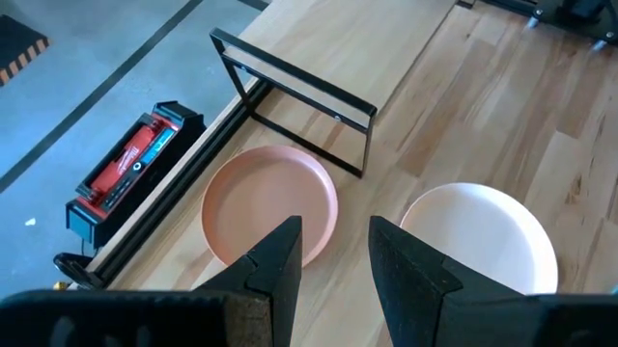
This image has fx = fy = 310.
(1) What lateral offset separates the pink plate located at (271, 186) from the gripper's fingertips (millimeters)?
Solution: For the fingers to line up with the pink plate located at (271, 186), the hand should shift 68 mm to the left.
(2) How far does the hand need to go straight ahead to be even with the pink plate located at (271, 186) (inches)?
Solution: The gripper's remaining advance to be level with the pink plate located at (271, 186) is 12.8 in.
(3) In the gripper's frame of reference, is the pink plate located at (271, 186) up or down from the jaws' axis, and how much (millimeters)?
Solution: In the gripper's frame, the vertical correction needed to align with the pink plate located at (271, 186) is 113 mm down.
